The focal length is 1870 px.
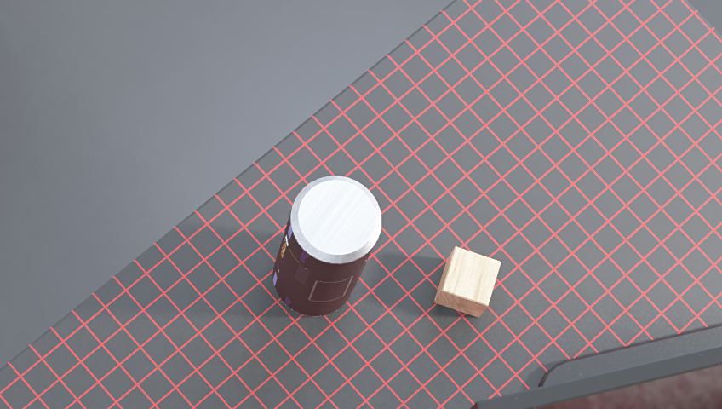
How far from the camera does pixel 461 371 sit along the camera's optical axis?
1.197m

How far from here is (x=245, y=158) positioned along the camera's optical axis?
194.6 centimetres

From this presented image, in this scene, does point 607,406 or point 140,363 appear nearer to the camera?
point 607,406

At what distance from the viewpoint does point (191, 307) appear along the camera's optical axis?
1187 millimetres

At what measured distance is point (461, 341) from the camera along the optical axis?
120.3 centimetres

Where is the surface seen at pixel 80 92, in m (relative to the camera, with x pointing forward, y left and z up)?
(1.945, 0.292, 0.117)

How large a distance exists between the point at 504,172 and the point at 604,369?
147 millimetres

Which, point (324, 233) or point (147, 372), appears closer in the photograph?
point (324, 233)

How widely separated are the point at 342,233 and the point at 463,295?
0.136 metres

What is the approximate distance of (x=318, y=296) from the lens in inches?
44.99

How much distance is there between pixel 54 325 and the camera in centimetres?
117.3

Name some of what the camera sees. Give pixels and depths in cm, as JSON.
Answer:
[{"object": "can", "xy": [326, 244], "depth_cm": 107.1}]

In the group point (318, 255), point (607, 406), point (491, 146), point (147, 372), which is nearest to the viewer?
point (607, 406)

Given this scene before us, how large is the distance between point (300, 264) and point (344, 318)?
10.7 cm

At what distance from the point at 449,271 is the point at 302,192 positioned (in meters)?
0.145

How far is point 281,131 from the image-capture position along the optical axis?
1.960 metres

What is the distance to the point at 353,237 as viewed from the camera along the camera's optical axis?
1.074 meters

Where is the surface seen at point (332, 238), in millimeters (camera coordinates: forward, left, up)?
(1072, 16, -19)
